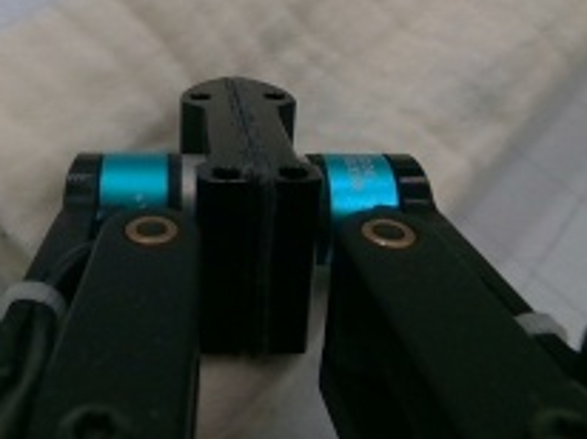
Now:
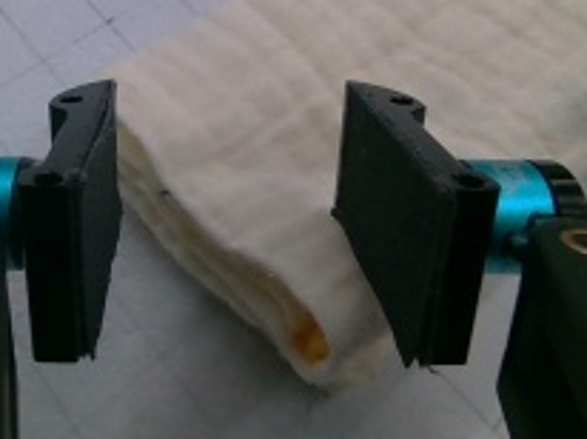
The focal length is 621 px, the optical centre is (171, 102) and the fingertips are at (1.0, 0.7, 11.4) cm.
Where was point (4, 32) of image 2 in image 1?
out of view
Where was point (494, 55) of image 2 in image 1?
[386, 39]
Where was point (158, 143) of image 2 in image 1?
out of view
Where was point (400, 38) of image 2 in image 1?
[286, 26]
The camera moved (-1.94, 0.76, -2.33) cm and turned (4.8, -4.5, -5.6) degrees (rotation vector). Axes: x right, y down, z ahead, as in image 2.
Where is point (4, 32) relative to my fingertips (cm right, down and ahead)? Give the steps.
Same point in image 1: out of view, so can't triangulate
Estimated depth ≈ 15.6 cm
Right of the camera = (x - centre x) * depth / focal length = (4 - 171) * 15.6 / 621 = -4.2 cm
Down from the camera = (y - centre y) * depth / focal length = (32 - 102) * 15.6 / 621 = -1.8 cm
From the fingertips = (right, down, depth) - fingertips = (-4.2, -1.8, 15.6) - (1.0, 0.7, 11.4) = (-5.2, -2.5, 4.2) cm
Between the fingers? no
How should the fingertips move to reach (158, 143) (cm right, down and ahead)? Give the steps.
Same point in image 1: out of view, so can't triangulate
Estimated depth ≈ 10.8 cm
Right of the camera = (x - centre x) * depth / focal length = (158 - 171) * 10.8 / 621 = -0.2 cm
Down from the camera = (y - centre y) * depth / focal length = (143 - 102) * 10.8 / 621 = 0.7 cm
From the fingertips = (right, down, depth) - fingertips = (-0.2, 0.7, 10.8) - (1.0, 0.7, 11.4) = (-1.2, 0.0, -0.6) cm
Between the fingers? yes
